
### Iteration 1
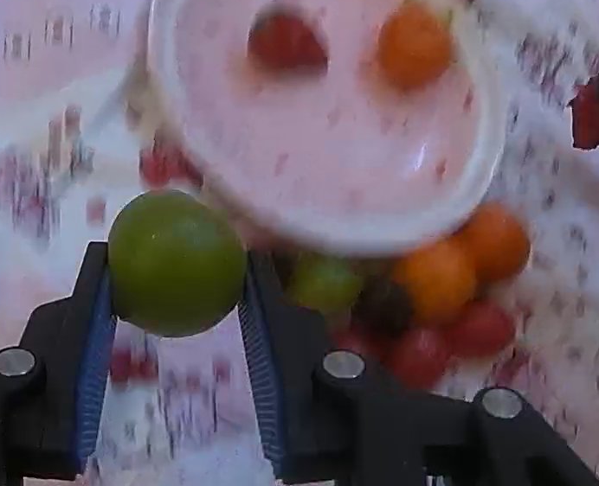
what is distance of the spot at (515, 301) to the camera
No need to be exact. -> Approximately 273 millimeters
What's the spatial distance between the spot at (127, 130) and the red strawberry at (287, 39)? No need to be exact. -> Approximately 90 millimeters
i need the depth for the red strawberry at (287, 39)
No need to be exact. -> Approximately 245 millimeters
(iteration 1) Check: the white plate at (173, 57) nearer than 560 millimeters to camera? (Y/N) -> Y
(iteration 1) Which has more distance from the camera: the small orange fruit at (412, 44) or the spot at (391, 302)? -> The small orange fruit at (412, 44)

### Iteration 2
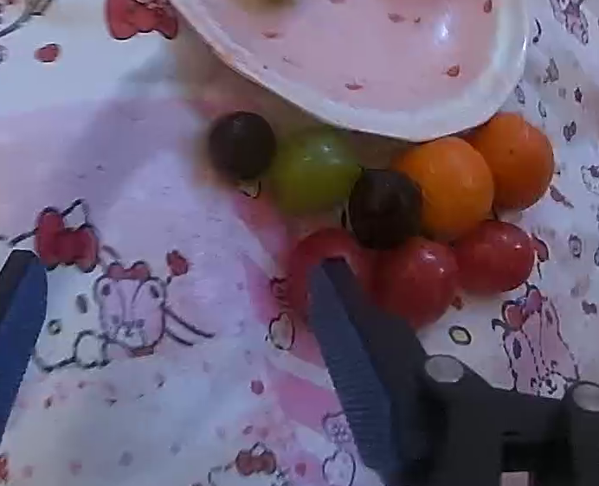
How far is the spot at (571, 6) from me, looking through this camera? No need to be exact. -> Approximately 279 millimeters
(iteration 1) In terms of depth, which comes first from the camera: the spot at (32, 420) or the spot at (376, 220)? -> The spot at (32, 420)
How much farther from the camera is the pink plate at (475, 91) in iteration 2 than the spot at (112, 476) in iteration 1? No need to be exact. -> 33 millimeters
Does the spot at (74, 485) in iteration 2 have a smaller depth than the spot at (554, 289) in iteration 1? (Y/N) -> Y
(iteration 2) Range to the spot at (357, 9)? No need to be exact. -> Approximately 226 millimeters
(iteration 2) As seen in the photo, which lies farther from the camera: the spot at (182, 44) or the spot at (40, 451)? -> The spot at (182, 44)
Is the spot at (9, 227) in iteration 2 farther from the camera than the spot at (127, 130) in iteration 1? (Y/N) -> N
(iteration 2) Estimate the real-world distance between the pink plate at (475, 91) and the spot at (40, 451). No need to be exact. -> Approximately 216 millimeters
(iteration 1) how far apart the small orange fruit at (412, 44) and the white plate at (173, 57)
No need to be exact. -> Approximately 128 millimeters
